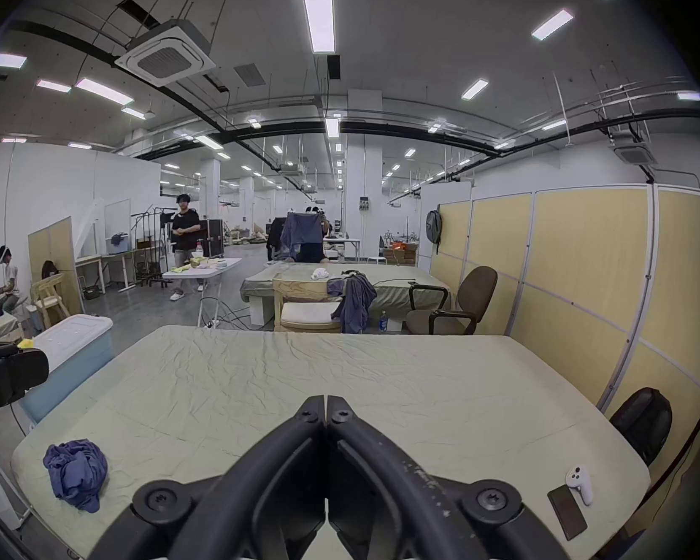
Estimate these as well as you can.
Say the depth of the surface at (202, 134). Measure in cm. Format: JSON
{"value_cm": 469.7}
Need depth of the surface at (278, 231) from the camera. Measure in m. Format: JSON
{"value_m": 4.298}
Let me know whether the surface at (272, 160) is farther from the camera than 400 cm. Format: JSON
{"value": true}
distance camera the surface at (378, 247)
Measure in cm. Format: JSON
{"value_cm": 658.2}
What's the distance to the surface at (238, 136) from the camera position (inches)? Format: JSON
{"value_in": 205.0}
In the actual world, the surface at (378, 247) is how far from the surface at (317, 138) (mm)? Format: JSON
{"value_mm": 3952}
